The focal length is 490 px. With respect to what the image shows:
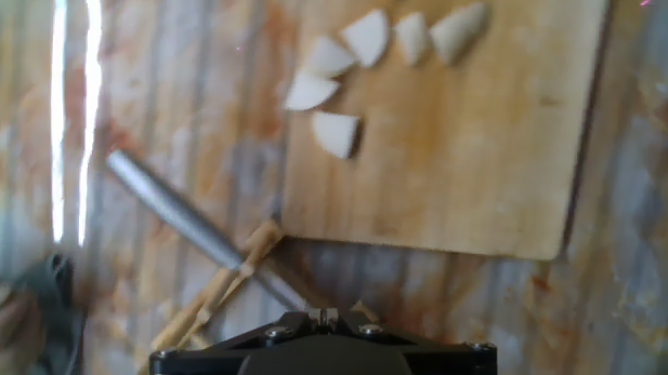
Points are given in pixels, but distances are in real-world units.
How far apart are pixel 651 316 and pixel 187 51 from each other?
1.523 ft

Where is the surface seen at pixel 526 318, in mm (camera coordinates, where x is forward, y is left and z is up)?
(437, -171, -116)

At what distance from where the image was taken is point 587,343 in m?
0.44

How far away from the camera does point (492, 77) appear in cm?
39.3

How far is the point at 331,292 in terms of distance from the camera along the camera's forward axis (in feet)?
1.45

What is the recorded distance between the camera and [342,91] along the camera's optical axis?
39.9cm

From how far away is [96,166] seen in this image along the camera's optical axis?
433 mm

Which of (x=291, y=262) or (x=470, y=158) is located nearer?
(x=470, y=158)

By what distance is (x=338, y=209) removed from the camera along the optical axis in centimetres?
41.3

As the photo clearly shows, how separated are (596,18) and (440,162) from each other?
163 millimetres

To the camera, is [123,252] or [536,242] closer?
[536,242]

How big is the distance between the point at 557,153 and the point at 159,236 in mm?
348

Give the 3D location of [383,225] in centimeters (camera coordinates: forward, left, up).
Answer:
(41.4, -4.2, -3.2)

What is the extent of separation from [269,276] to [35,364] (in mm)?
202

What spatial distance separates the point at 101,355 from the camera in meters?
0.46

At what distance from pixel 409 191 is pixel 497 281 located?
0.12 meters

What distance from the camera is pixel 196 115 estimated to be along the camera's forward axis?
0.42 metres

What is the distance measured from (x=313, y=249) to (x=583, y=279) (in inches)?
9.34

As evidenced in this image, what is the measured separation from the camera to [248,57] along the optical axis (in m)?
0.41

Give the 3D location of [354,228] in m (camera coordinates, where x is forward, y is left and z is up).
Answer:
(0.415, -0.017, -0.035)
